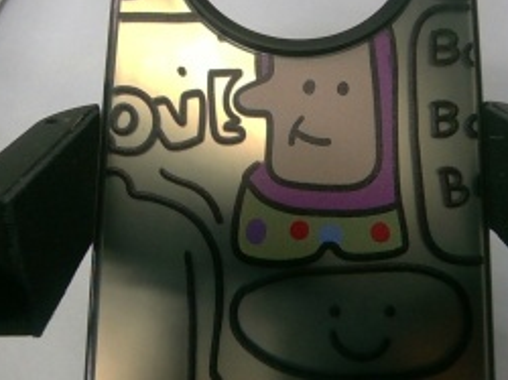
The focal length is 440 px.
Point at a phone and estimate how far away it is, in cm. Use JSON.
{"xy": [291, 265], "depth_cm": 7.8}
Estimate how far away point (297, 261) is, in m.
0.078
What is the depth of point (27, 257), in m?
0.063
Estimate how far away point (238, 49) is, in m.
0.084
